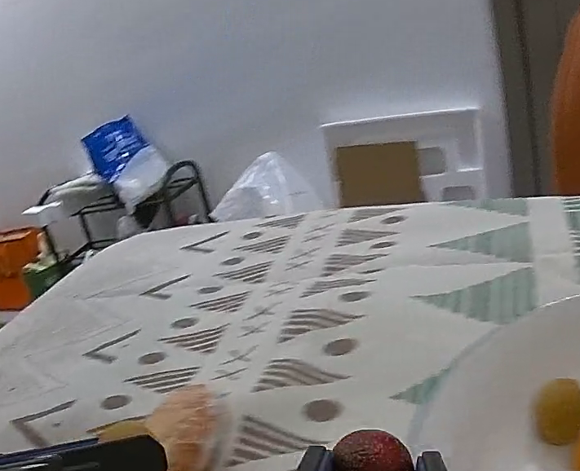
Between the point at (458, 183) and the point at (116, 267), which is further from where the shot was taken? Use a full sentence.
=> Of the two, the point at (116, 267) and the point at (458, 183), the farther is the point at (458, 183).
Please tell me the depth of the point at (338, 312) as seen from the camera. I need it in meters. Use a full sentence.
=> From where the picture was taken, the point at (338, 312) is about 0.36 m away.
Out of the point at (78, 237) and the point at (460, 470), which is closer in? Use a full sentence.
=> Out of the point at (78, 237) and the point at (460, 470), closest to the camera is the point at (460, 470).
